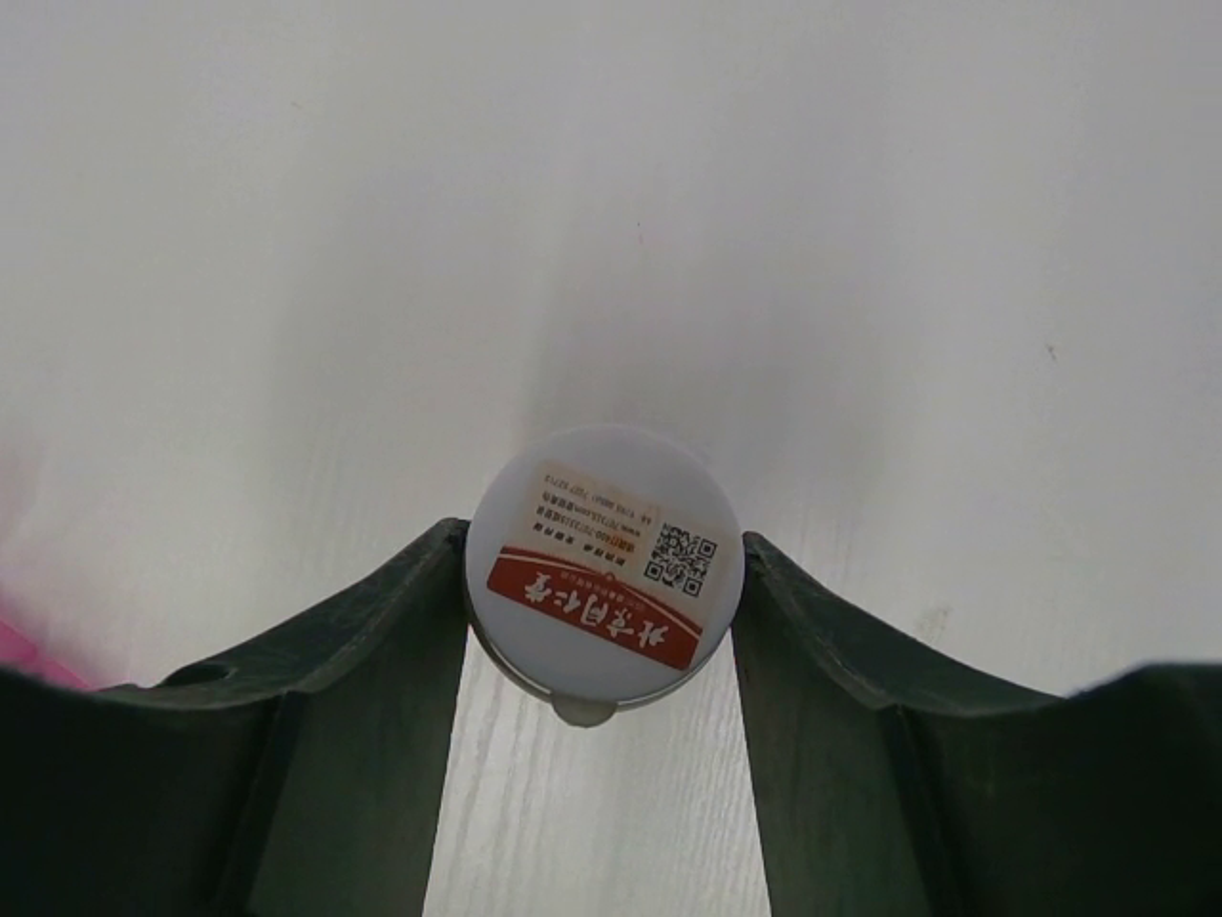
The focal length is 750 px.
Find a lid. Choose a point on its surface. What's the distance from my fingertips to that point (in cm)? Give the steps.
Where the fingertips would meet: pixel (599, 548), depth ≈ 14.9 cm
Lid: pixel (604, 539), depth ≈ 10.6 cm
Ahead = object depth - fingertip depth = 10.6 - 14.9 = -4.3 cm
Right of the fingertips ≈ 0.1 cm
Down from the fingertips ≈ -0.6 cm
Straight-line distance = √(ahead² + right² + down²) = √((-4.3)² + 0.1² + (-0.6)²) = 4.3 cm
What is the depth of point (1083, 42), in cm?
23.1
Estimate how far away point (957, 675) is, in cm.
7.8
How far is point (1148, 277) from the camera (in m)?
0.23
